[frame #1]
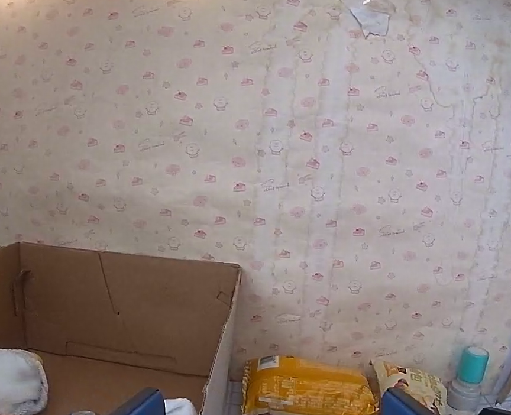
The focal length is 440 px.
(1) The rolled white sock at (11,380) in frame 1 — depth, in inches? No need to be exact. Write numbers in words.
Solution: eleven inches
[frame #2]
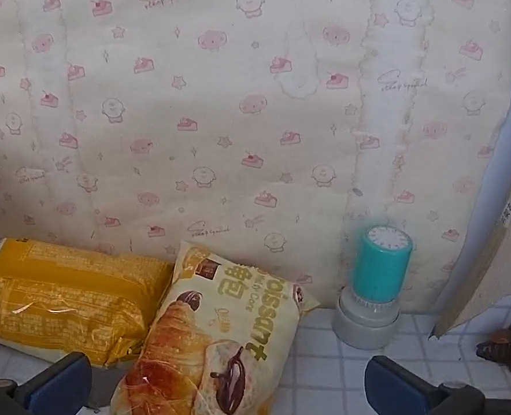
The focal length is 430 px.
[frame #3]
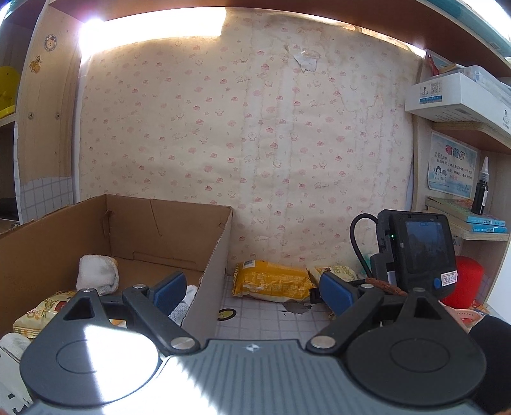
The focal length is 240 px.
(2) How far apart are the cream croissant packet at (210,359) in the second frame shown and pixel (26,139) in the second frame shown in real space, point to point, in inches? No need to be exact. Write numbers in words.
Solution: six inches
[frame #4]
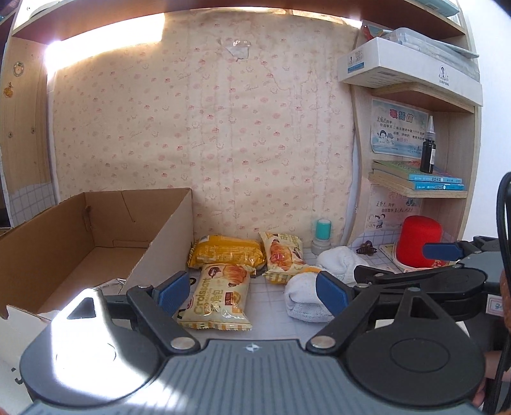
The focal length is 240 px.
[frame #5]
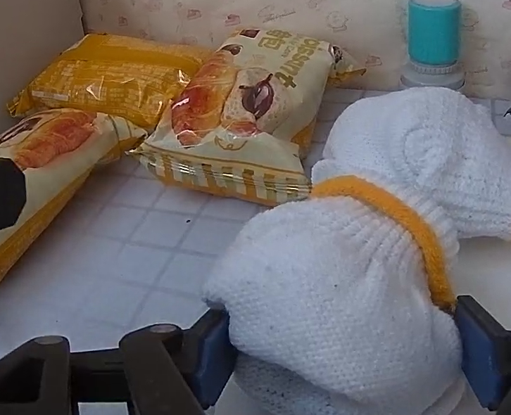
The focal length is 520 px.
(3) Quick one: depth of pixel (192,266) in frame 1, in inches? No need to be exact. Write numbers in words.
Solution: fifteen inches
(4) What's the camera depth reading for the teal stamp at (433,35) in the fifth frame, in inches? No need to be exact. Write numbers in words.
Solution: nine inches
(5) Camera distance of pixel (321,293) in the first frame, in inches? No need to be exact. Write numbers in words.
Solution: fifteen inches
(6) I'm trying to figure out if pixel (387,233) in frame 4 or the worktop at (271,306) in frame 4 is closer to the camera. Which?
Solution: the worktop at (271,306) in frame 4
